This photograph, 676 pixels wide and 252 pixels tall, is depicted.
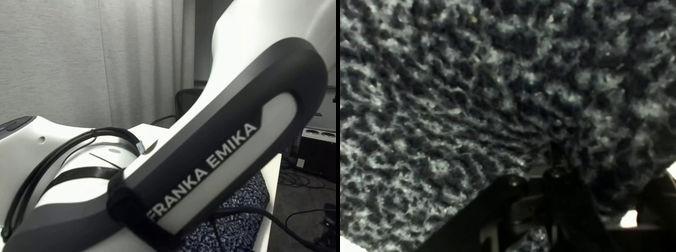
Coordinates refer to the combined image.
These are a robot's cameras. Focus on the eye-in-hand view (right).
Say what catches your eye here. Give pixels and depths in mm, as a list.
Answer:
- cloth [436,80]: 149 mm

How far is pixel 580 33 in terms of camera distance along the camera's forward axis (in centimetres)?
11.7

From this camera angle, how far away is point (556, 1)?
11.6 cm

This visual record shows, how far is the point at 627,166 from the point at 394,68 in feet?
0.40

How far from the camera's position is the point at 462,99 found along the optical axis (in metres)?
0.15

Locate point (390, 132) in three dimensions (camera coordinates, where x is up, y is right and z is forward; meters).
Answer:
(-0.004, -0.067, 0.175)

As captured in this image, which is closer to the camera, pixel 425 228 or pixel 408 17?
pixel 408 17

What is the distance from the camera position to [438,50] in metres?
0.14

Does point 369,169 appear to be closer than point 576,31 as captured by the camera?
No

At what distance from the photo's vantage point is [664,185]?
0.364ft

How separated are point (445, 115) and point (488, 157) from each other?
32 mm

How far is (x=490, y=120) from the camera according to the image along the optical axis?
0.15m

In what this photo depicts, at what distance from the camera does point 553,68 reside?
0.13 m

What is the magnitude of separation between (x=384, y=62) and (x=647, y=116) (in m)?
0.13

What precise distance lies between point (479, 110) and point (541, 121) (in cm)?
3.3

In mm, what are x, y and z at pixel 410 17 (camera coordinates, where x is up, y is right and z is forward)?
(50, -44, 139)

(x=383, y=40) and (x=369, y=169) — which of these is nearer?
(x=383, y=40)

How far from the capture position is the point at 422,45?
0.470 ft
